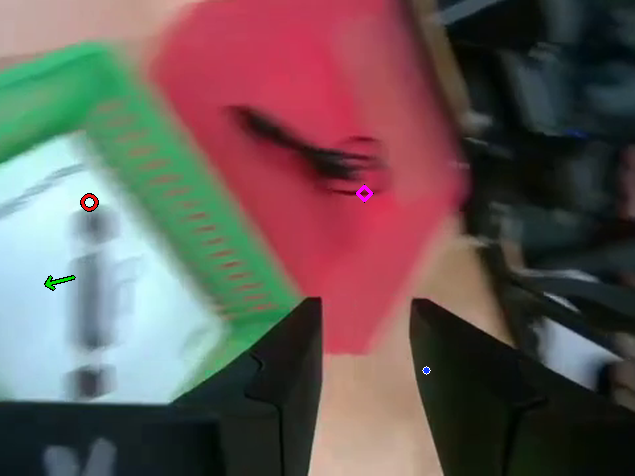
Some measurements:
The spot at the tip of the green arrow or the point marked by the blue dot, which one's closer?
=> The point marked by the blue dot.
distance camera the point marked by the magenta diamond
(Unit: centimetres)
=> 39.6 cm.
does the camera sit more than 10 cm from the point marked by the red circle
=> Yes.
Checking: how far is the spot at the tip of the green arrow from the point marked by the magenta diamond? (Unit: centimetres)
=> 28.4 cm.
